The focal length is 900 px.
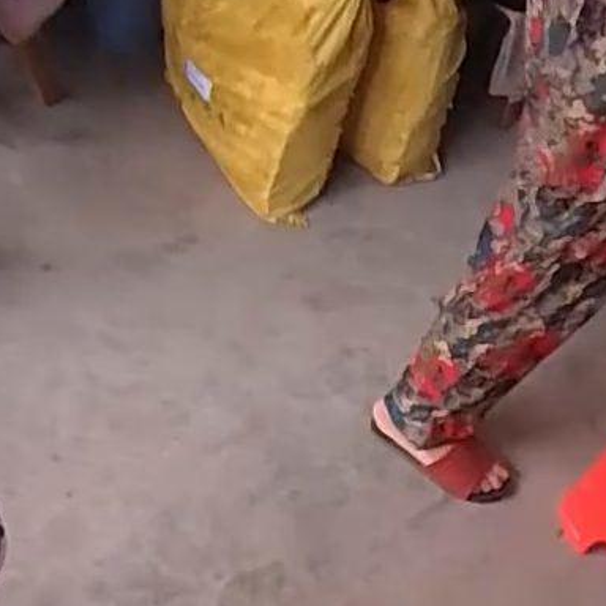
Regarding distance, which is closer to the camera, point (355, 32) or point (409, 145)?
point (355, 32)

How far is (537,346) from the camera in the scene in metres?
1.16

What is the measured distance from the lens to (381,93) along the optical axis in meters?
1.66

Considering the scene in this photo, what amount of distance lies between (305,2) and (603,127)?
73.3 cm

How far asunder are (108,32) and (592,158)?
118.1 cm

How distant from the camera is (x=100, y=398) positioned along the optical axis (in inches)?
56.46

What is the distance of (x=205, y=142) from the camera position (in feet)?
5.73

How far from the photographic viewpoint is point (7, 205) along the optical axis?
1.63 m

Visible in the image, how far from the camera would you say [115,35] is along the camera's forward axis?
1.80 meters

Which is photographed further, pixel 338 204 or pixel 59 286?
pixel 338 204

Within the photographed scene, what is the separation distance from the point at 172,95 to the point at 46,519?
2.854 feet

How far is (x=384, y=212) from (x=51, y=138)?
2.177 feet

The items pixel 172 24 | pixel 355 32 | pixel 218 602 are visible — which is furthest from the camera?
pixel 172 24

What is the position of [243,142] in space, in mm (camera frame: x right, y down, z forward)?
(-107, -292, 1637)

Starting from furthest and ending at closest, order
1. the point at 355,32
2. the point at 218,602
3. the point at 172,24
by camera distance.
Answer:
1. the point at 172,24
2. the point at 355,32
3. the point at 218,602

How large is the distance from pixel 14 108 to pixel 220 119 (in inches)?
17.88

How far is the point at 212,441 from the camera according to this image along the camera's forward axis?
1387 mm

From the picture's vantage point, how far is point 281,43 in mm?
1510

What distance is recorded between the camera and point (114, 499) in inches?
51.33

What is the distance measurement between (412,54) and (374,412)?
2.183ft

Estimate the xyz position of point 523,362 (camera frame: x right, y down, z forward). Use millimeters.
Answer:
(296, 79, 1193)

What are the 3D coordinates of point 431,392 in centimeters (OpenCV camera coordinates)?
(18.5, 12.8, 128.5)
